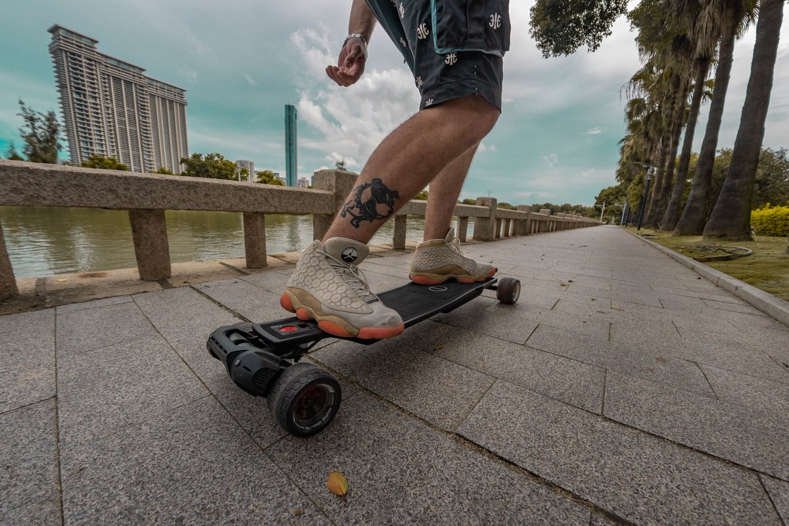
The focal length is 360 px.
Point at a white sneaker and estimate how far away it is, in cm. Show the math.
Position in the image: (339, 292)
Endpoints: (300, 258), (391, 336)
Apparent size = √((391 - 300)² + (336 - 258)²) = 120 px
Physical size ≈ 26.3 cm
Depth = focal length · physical size / apparent size = 360 · 26.3 / 120 = 78.9 cm
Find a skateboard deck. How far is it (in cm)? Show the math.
Position in the image: (392, 299)
Endpoints: (262, 334), (494, 285)
Apparent size = √((494 - 262)² + (334 - 285)²) = 237 px
Physical size ≈ 66.7 cm
Depth = focal length · physical size / apparent size = 360 · 66.7 / 237 = 101.3 cm
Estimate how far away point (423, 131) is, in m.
0.797
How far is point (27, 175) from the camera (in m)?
1.055
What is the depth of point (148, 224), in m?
1.333
